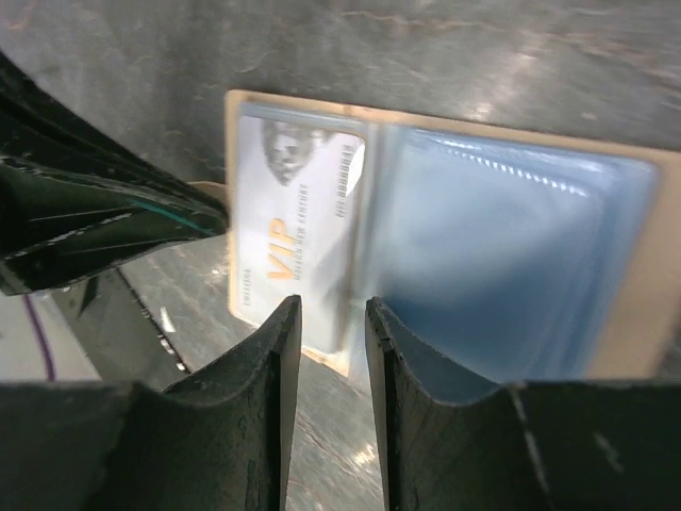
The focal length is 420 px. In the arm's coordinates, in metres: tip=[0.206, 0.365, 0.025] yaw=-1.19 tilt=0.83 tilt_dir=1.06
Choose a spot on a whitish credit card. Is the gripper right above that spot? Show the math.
Whitish credit card: pixel (299, 170)
Spot straight below the gripper: (352, 294)
Offset right in the image: about -0.023 m
Offset up in the image: about 0.046 m
Image right, in the arm's axes = (cos(yaw), sin(yaw)) = (cos(-1.19), sin(-1.19)) = (0.372, -0.928)
Image up, in the arm's axes = (-sin(yaw), cos(yaw)) = (0.928, 0.372)
Move = offset right * image right + offset up * image up = -0.023 * (0.372, -0.928) + 0.046 * (0.928, 0.372) = (0.034, 0.038) m
Goal = tip + move = (0.206, 0.365) + (0.034, 0.038) = (0.240, 0.403) m
Distance to move = sqrt(0.034^2 + 0.038^2) = 0.051 m
Lined up (within 0.02 m)? 0.051 >= 0.02, so no
